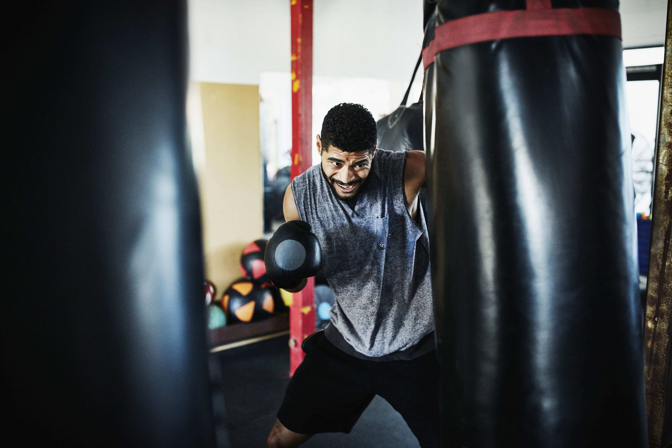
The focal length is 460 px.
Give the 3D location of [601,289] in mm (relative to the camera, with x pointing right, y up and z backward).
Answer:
(399, -99, -685)

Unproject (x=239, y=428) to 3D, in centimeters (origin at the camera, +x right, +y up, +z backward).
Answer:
(-50, -106, -235)

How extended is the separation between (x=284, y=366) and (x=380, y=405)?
778mm

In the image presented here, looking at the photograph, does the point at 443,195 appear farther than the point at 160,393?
Yes

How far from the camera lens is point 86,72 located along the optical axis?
0.26 meters

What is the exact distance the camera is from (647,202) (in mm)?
4453

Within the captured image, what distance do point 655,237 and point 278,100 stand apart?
3163 mm

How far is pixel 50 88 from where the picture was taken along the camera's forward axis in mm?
254

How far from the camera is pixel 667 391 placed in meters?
1.76

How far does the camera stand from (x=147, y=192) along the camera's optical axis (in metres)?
0.28

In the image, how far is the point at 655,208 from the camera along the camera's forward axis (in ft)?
5.49

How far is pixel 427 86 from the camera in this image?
797 millimetres

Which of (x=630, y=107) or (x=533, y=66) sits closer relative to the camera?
(x=533, y=66)

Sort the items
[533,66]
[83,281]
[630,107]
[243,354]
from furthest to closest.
[630,107]
[243,354]
[533,66]
[83,281]

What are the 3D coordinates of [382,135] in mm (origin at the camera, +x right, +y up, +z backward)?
(224, 433, -2221)

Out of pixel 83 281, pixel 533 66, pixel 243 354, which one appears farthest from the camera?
pixel 243 354

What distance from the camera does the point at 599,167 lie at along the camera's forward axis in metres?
0.67

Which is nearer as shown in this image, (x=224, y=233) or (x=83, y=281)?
(x=83, y=281)

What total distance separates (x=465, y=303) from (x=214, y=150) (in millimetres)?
3254

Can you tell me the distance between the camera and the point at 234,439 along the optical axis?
7.42ft

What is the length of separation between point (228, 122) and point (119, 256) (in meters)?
3.63

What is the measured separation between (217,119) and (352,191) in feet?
8.16

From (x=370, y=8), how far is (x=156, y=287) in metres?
4.71
